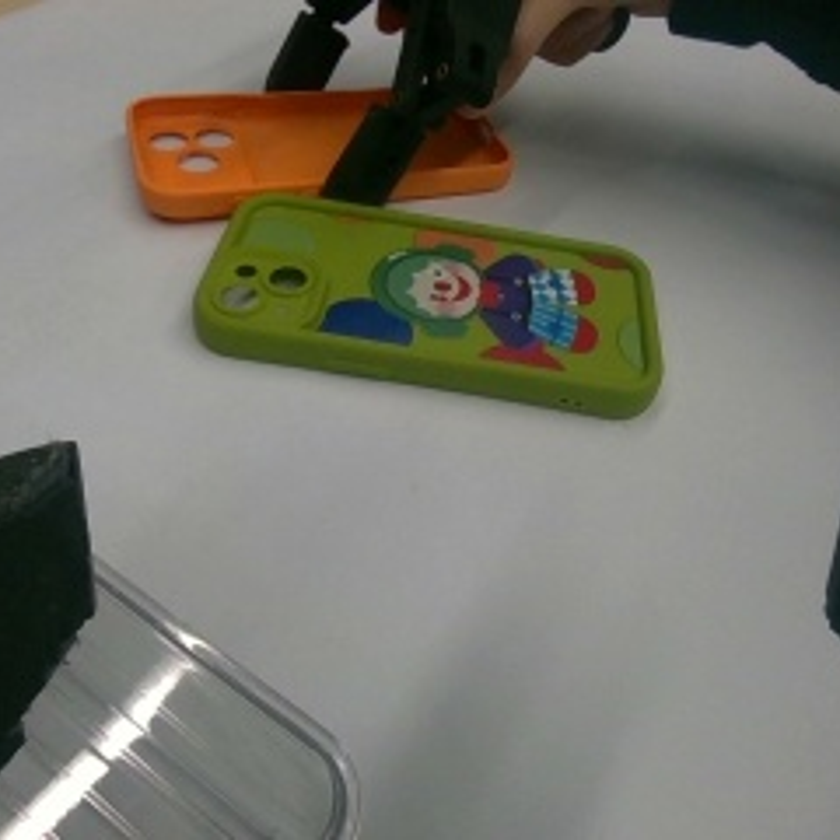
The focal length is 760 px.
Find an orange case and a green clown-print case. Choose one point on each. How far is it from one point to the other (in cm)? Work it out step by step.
Orange case: pixel (229, 148), depth ≈ 31.8 cm
Green clown-print case: pixel (358, 288), depth ≈ 25.3 cm
Gap across the image ≈ 9.1 cm
Depth gap = 31.8 - 25.3 = 6.5 cm
Total distance = √(gap across the image² + depth gap²) = √(9.1² + 6.5²) = 11.2 cm
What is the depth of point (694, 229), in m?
0.315
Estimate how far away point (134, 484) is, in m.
0.209
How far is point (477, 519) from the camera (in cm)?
21.1
